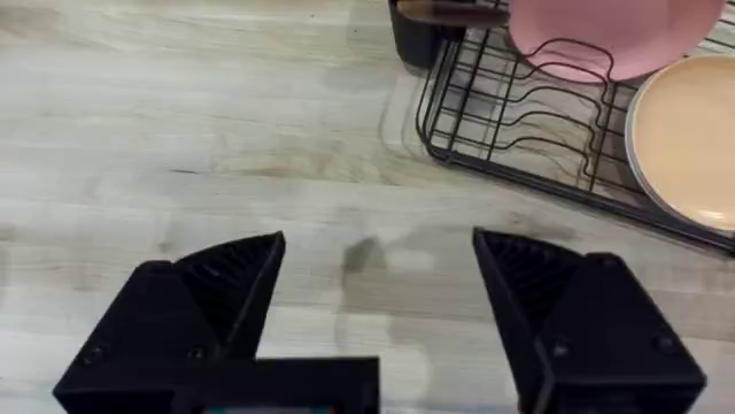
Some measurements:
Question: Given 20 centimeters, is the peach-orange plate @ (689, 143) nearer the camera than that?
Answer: no

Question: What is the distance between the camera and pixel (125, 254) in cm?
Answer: roughly 45.2 centimeters

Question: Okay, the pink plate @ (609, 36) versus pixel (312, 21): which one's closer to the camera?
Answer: the pink plate @ (609, 36)

